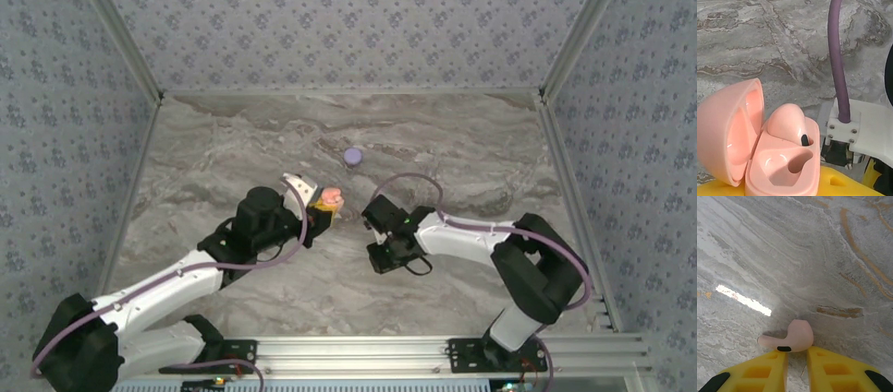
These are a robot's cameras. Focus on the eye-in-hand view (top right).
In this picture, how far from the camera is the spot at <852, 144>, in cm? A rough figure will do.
19 cm
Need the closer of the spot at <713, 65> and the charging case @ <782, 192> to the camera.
the charging case @ <782, 192>
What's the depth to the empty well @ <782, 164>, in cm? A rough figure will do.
8 cm
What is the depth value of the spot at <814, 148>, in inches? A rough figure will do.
3 in
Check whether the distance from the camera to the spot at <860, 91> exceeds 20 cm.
yep
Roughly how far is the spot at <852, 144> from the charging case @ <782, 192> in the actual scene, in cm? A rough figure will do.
13 cm
